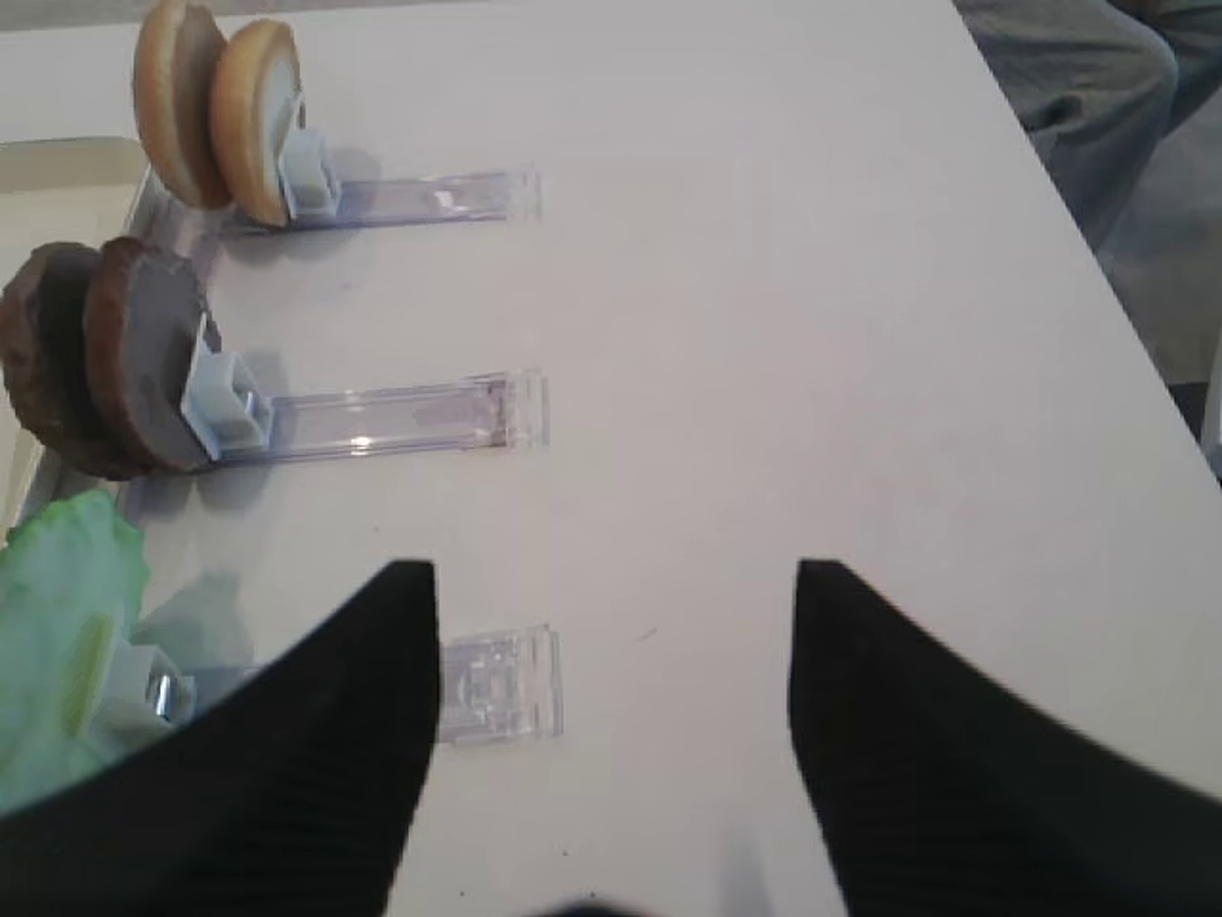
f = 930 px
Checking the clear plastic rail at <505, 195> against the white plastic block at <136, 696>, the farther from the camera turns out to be the clear plastic rail.
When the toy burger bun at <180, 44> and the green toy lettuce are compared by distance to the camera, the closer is the green toy lettuce.
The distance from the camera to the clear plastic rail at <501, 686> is 336mm.
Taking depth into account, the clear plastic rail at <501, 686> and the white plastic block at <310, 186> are 280mm apart.
